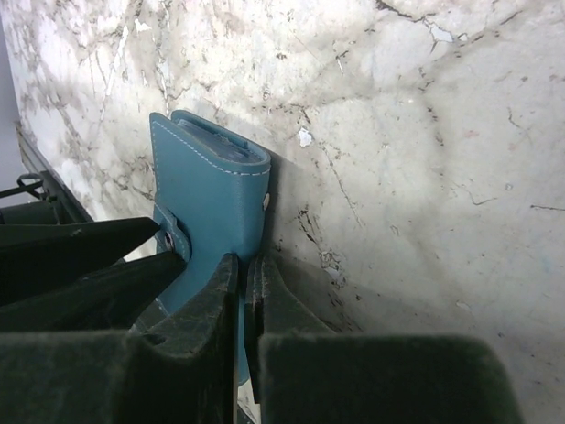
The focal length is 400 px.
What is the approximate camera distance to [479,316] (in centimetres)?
9.5

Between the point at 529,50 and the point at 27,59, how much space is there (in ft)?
1.72

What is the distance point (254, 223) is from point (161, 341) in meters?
0.07

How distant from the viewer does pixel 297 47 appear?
0.398ft

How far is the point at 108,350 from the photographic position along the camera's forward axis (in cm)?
3.2

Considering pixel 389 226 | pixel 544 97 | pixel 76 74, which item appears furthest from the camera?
pixel 76 74

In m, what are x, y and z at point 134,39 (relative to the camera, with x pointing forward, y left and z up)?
(0.211, 0.080, 0.093)

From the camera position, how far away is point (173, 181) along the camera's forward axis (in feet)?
0.55

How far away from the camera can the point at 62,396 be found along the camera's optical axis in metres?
0.03

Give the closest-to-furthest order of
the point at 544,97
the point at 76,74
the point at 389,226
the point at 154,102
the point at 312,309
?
1. the point at 544,97
2. the point at 389,226
3. the point at 312,309
4. the point at 154,102
5. the point at 76,74

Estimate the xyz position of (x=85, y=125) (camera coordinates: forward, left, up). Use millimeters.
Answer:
(319, 162, 71)

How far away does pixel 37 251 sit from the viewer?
0.486 feet

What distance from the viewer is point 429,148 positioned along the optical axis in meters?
0.10

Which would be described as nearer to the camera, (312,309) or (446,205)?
(446,205)

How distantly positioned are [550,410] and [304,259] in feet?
0.26

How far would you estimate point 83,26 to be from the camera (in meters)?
0.27

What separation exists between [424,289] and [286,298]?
0.04 meters

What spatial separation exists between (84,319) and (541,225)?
0.15m

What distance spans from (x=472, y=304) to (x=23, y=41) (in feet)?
1.79

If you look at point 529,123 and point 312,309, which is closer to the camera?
point 529,123

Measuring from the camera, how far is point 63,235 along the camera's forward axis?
154mm

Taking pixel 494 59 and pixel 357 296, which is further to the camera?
pixel 357 296

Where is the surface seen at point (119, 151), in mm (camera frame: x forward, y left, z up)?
(269, 112, 42)
